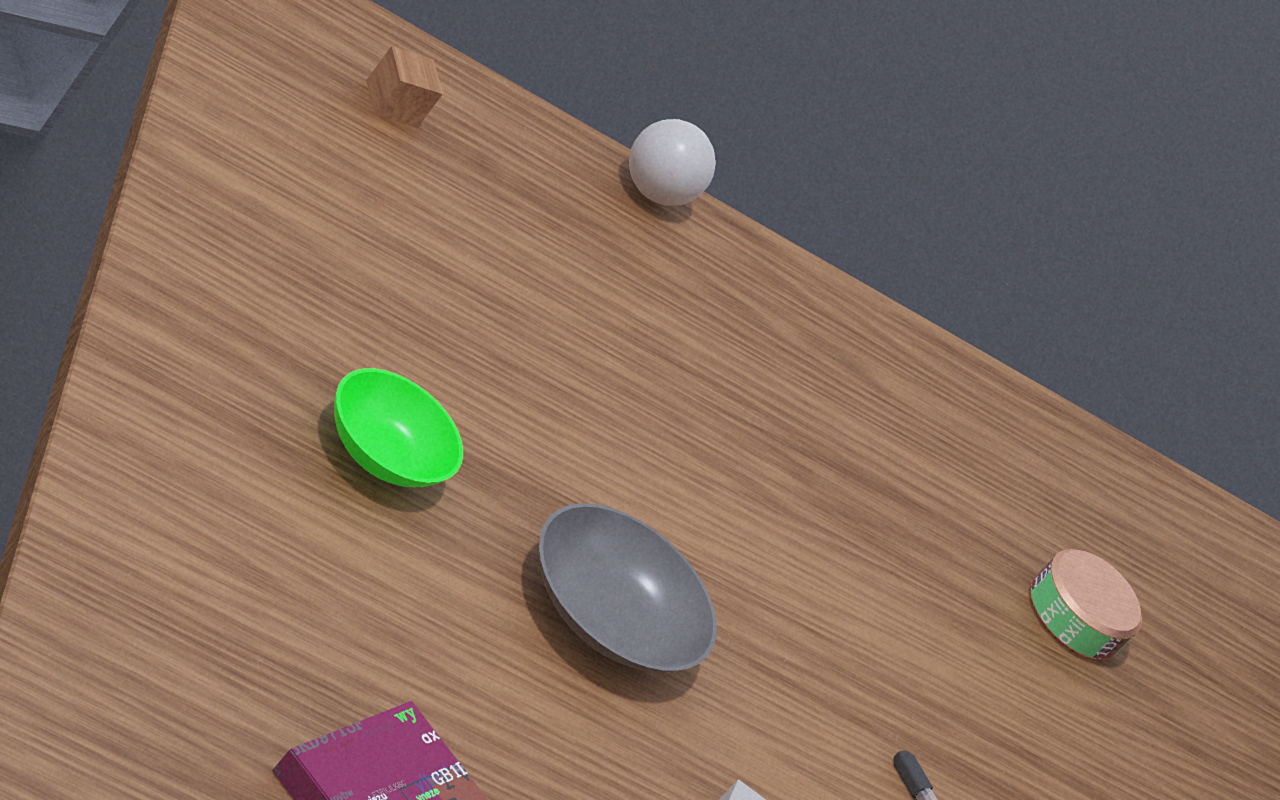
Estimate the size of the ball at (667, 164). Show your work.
True size ~ 6.5 cm
Endpoints: (634, 181), (710, 143)
Size in pixels = sqrt((710 - 634)**2 + (181 - 143)**2) = 85 px
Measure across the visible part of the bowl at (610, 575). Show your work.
True size ~ 14.3 cm
Endpoints: (550, 515), (698, 663)
Size in pixels = sqrt((698 - 550)**2 + (663 - 515)**2) = 209 px
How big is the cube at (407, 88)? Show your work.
True size ~ 5.6 cm
Endpoints: (369, 76), (439, 98)
Size in pixels = sqrt((439 - 369)**2 + (98 - 76)**2) = 73 px
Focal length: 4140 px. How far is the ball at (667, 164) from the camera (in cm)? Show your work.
Depth = focal length * true size / size in pixels = 4140 * 6.5 / 85 = 316.6 cm
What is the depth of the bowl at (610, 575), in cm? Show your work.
Depth = focal length * true size / size in pixels = 4140 * 14.3 / 209 = 283.3 cm
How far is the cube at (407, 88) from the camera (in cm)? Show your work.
Depth = focal length * true size / size in pixels = 4140 * 5.6 / 73 = 317.6 cm
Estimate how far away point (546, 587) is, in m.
2.778
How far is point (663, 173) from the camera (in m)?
3.167
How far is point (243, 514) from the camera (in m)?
2.685
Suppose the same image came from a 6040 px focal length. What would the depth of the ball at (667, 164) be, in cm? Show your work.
Depth = focal length * true size / size in pixels = 6040 * 6.5 / 85 = 461.9 cm
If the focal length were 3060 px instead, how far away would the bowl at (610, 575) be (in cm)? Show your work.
Depth = focal length * true size / size in pixels = 3060 * 14.3 / 209 = 209.4 cm
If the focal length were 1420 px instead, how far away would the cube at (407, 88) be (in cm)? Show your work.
Depth = focal length * true size / size in pixels = 1420 * 5.6 / 73 = 108.9 cm
